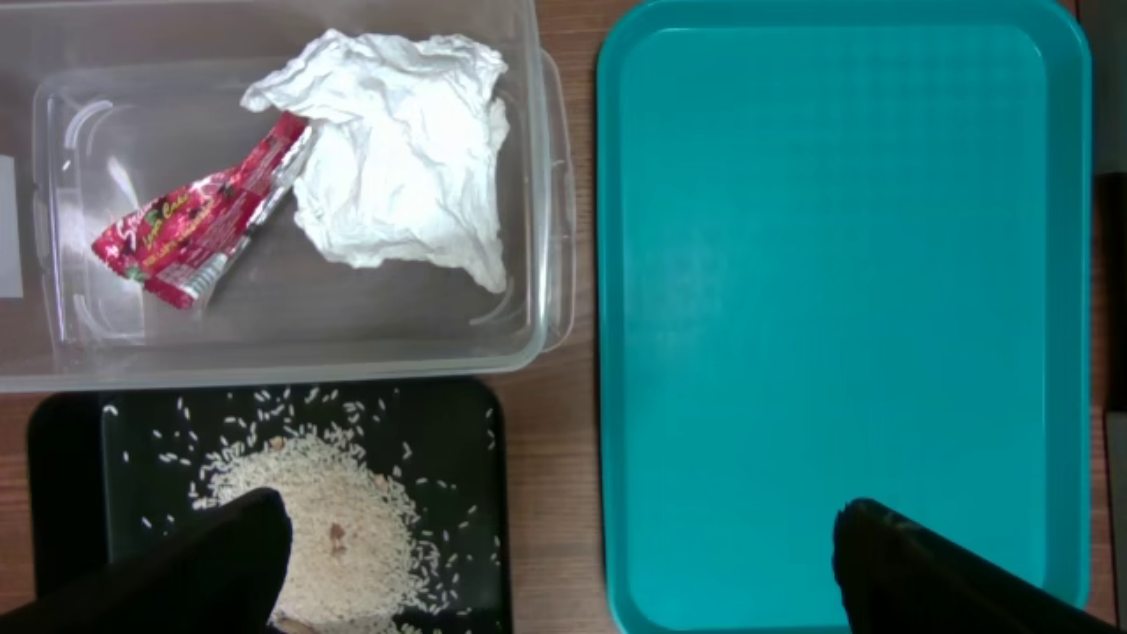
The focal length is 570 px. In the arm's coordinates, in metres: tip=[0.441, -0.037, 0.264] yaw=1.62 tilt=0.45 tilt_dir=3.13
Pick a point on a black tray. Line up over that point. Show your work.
Black tray: at (73, 476)
Spot straight below the gripper: (551, 370)
Gap right in the image ≈ -0.295 m
Gap up in the image ≈ -0.066 m
Image right, in the arm's axes = (cos(yaw), sin(yaw)) = (cos(1.62), sin(1.62)) = (-0.049, 0.999)
Image up, in the arm's axes = (-sin(yaw), cos(yaw)) = (-0.999, -0.049)
Move = gap right * image right + gap up * image up = -0.295 * (-0.049, 0.999) + (-0.066) * (-0.999, -0.049) = (0.080, -0.291) m
New position = tip + move = (0.441, -0.037) + (0.080, -0.291) = (0.521, -0.328) m
Length of the move = sqrt(0.080^2 + (-0.291)^2) = 0.302 m
Lined up to begin with (within 0.02 m)? 0.302 >= 0.02, so no
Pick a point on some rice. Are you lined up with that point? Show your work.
Rice: at (326, 511)
Spot straight below the gripper: (551, 370)
Gap right in the image ≈ -0.142 m
Gap up in the image ≈ -0.090 m
Image right, in the arm's axes = (cos(yaw), sin(yaw)) = (cos(1.62), sin(1.62)) = (-0.049, 0.999)
Image up, in the arm's axes = (-sin(yaw), cos(yaw)) = (-0.999, -0.049)
Move = gap right * image right + gap up * image up = -0.142 * (-0.049, 0.999) + (-0.090) * (-0.999, -0.049) = (0.097, -0.137) m
New position = tip + move = (0.441, -0.037) + (0.097, -0.137) = (0.538, -0.174) m
Length of the move = sqrt(0.097^2 + (-0.137)^2) = 0.168 m
Lined up (within 0.02 m)? 0.168 >= 0.02, so no
